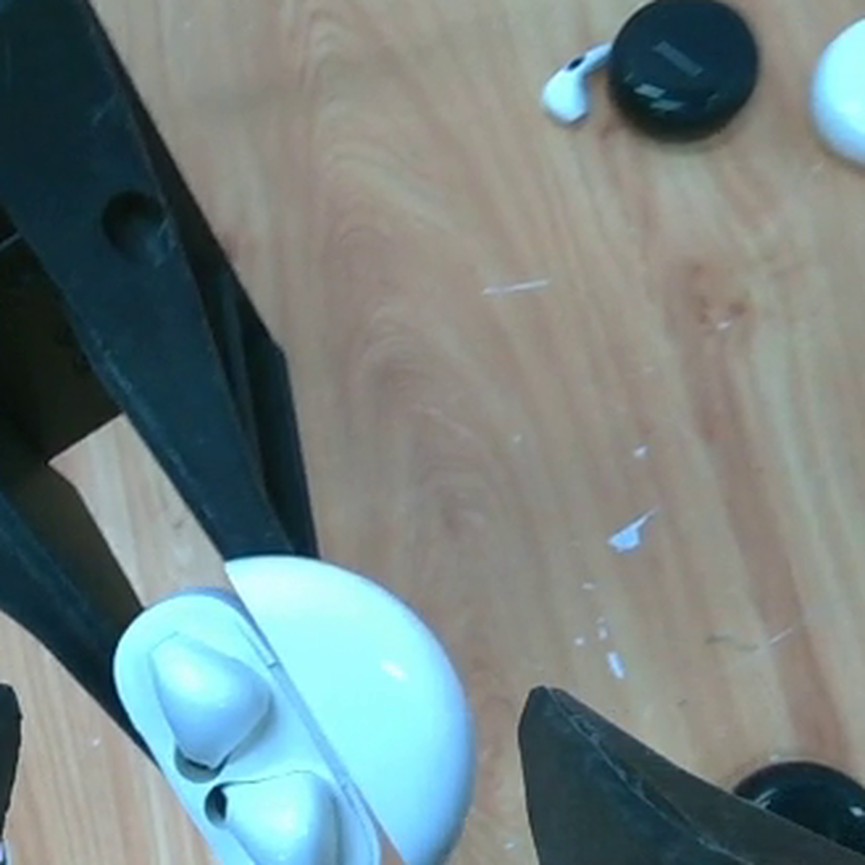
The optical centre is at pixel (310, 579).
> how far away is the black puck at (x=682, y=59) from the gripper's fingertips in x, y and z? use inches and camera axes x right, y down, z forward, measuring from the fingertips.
(5.1, -7.5, 7.3)
